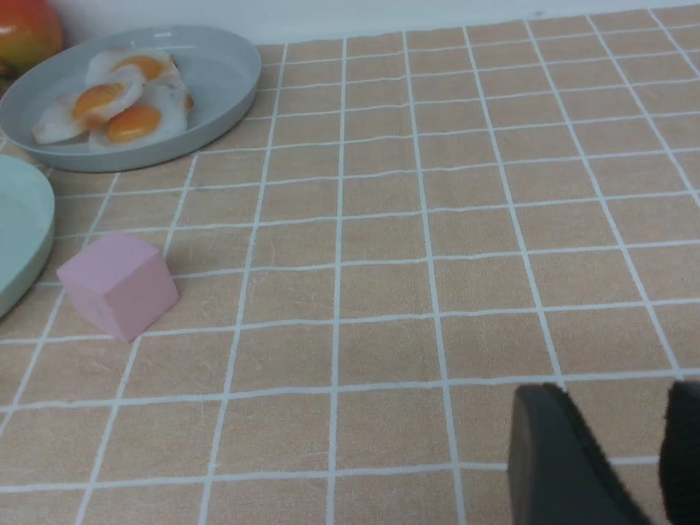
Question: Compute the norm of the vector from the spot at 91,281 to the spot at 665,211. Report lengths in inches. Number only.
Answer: 11.3

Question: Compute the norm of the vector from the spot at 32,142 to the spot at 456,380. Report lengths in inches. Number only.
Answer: 13.4

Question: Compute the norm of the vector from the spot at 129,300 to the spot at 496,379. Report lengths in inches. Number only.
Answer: 6.7

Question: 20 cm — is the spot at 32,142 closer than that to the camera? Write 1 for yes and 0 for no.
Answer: 0

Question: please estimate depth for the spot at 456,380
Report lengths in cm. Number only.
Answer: 28.1

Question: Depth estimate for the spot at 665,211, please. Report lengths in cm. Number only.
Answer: 34.7

